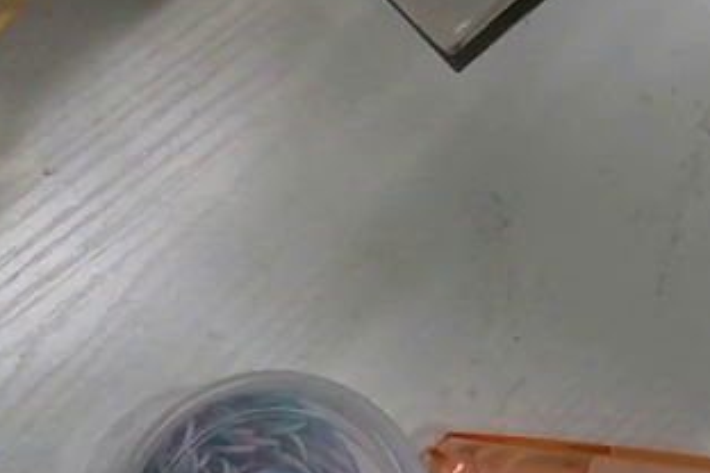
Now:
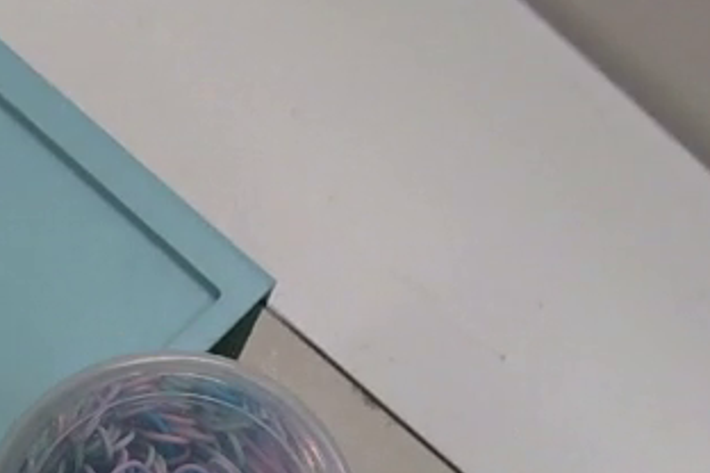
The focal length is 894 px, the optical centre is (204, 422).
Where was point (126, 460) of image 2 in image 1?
moved
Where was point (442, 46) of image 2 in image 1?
out of view
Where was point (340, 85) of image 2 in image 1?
out of view
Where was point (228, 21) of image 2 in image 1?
out of view
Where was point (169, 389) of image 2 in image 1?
moved
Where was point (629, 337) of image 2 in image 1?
out of view
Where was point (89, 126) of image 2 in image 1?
out of view
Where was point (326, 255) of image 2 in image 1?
out of view
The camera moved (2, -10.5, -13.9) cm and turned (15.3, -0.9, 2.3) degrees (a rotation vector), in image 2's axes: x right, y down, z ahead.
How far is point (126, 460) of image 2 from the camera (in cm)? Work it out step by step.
In image 1: it moved, so can't triangulate
Depth by eye ≈ 13.3 cm
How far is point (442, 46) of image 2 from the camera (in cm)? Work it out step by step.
In image 1: out of view, so can't triangulate
Depth by eye ≈ 47.3 cm
